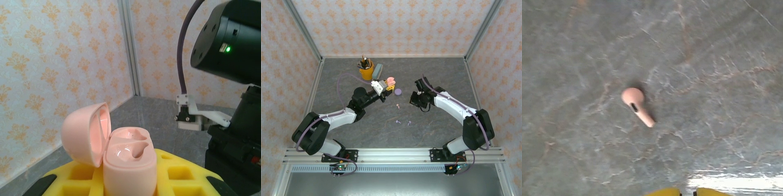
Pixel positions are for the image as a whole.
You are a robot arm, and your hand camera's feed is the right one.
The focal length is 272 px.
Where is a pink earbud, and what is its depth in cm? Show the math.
Pixel: (637, 105)
Edge pixels: (625, 89), (653, 119)
Size in pixels = sqrt((653 - 625)**2 + (119 - 89)**2) = 41 px
Physical size ~ 3.0 cm
Depth = focal length * physical size / size in pixels = 272 * 3.0 / 41 = 19.9 cm
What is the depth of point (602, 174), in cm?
24.3
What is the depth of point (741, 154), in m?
0.179
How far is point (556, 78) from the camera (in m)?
0.241
